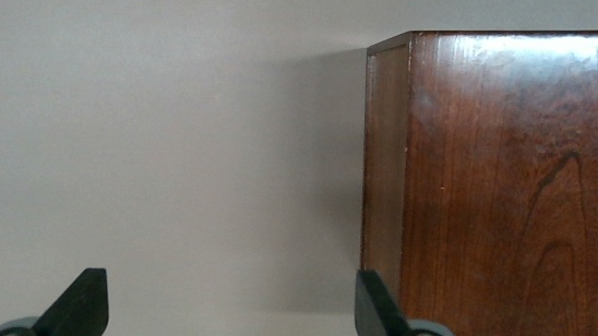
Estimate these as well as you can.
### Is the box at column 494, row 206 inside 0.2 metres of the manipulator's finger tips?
No.

